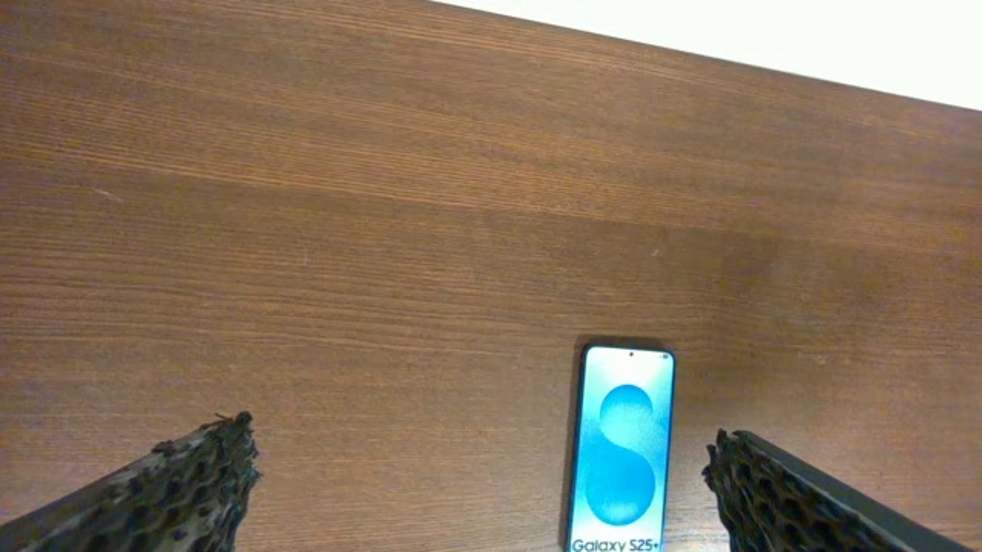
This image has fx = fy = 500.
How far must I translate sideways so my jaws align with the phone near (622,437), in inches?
3.8 in to the right, roughly.

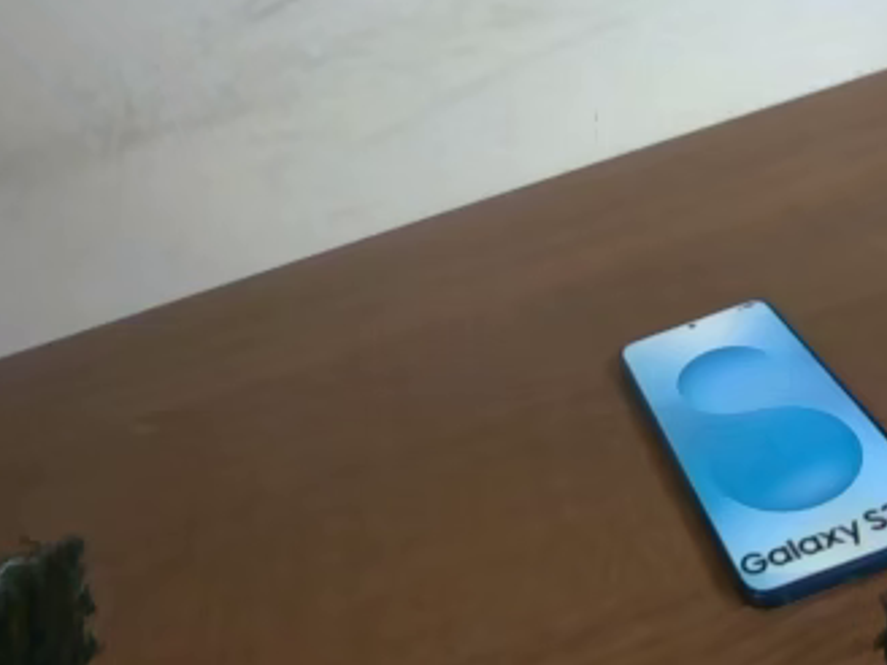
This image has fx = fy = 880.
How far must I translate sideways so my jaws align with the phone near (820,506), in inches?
4.3 in to the right, roughly.

